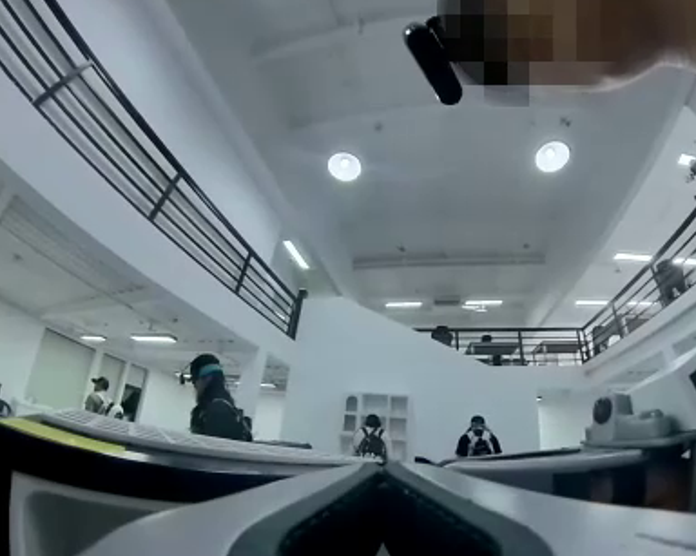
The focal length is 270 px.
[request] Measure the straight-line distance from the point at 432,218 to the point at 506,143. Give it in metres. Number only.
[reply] 2.19
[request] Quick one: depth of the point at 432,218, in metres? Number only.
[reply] 5.90
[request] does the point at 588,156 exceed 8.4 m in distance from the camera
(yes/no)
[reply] no
